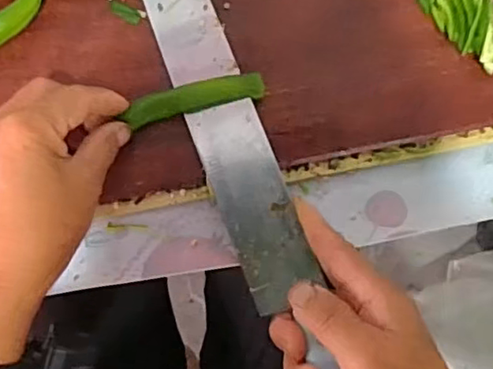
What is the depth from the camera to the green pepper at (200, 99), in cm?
37.0
